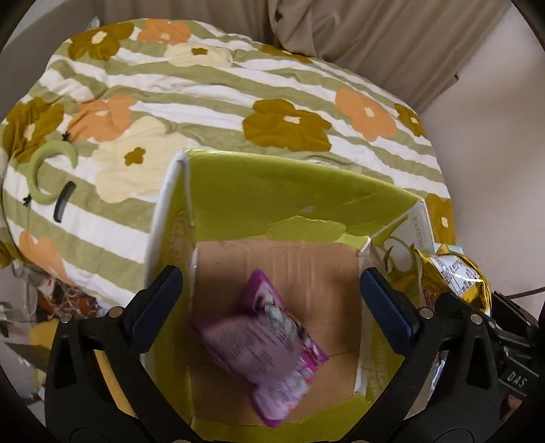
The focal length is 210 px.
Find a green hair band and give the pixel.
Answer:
(33, 171)

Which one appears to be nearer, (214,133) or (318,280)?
(318,280)

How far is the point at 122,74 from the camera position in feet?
1.49

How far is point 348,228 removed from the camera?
0.834 feet

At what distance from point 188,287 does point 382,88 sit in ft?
4.67

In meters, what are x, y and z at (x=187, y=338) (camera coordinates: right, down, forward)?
(-0.091, 0.137, 0.179)

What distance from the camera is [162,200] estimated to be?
116 mm

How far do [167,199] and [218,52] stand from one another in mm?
756

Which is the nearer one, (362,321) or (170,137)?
(362,321)

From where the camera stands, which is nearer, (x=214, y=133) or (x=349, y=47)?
(x=214, y=133)

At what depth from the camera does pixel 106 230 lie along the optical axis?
0.36m

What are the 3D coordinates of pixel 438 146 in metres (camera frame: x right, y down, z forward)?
(1.022, -0.391, 0.952)

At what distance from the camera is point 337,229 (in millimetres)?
253

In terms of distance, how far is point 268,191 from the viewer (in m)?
0.17

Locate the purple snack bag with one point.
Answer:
(266, 351)

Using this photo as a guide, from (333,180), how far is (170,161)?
1.406 feet

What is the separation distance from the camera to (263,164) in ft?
0.48

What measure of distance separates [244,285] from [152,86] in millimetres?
627

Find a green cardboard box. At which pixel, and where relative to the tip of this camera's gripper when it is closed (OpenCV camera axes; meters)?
(290, 191), offset (0.015, -0.051, 0.048)

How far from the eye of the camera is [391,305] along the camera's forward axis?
0.250 feet
